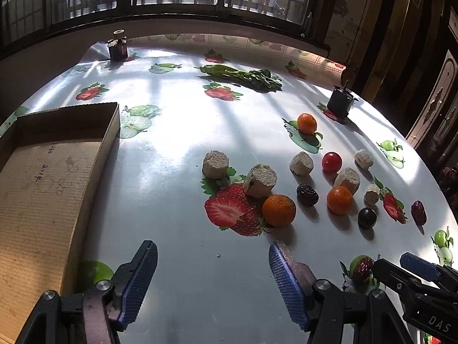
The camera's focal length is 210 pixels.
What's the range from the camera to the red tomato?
0.237 m.
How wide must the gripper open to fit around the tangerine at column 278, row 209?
0.032 m.
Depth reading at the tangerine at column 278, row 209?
0.173 m.
